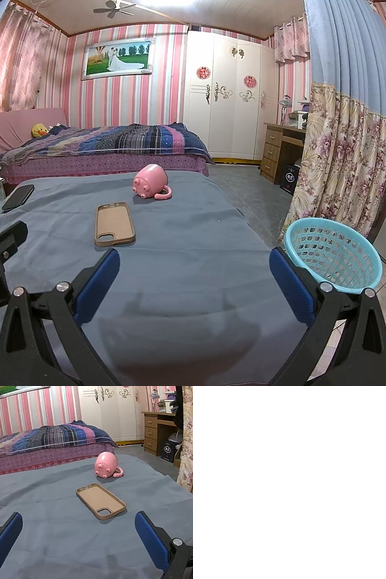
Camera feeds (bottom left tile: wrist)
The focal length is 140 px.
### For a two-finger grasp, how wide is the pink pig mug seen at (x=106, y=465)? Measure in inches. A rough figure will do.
3 inches

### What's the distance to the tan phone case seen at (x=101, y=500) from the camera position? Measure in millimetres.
347 millimetres

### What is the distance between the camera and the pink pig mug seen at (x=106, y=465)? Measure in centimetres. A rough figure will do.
44 centimetres

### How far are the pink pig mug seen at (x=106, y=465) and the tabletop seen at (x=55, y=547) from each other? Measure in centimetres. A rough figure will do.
30 centimetres

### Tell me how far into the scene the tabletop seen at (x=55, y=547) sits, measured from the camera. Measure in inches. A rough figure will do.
9 inches

